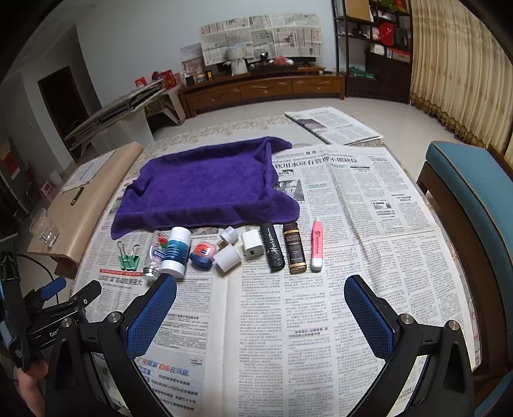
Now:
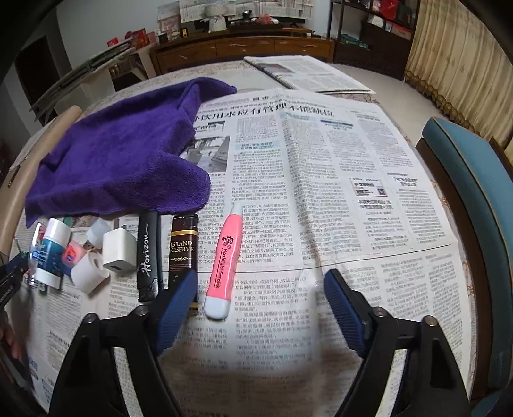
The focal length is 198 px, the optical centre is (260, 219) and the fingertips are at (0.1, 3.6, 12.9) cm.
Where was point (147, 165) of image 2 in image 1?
[267, 195]
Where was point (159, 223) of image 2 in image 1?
[273, 228]
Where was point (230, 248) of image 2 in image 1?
[320, 236]
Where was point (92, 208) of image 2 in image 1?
[214, 221]
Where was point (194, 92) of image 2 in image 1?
[269, 148]
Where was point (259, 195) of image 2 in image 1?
[325, 212]
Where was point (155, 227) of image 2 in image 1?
[273, 230]
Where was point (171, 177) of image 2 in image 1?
[278, 203]
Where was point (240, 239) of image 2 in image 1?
[322, 233]
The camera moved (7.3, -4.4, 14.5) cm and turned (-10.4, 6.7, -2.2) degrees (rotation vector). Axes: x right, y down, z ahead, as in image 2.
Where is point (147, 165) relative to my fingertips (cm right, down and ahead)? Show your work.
Same point in image 1: (267, 195)
Lens distortion: too large to triangulate
Depth by eye ~ 14.2 cm
Right of the camera ~ -9.4 cm
Down from the camera ~ -4.5 cm
Offset = (right, down, depth) - fingertips = (-9.4, -4.5, 14.2) - (0.1, 3.6, 12.9) = (-9.5, -8.1, 1.3) cm
Is that point where the fingertips would close? no
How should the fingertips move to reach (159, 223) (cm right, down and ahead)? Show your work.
Same point in image 1: (273, 228)
Lens distortion: too large to triangulate
Depth by eye ~ 15.6 cm
Right of the camera ~ -8.8 cm
Down from the camera ~ 0.4 cm
Offset = (right, down, depth) - fingertips = (-8.8, 0.4, 15.6) - (0.1, 3.6, 12.9) = (-8.9, -3.2, 2.7) cm
Is that point where the fingertips would close? no
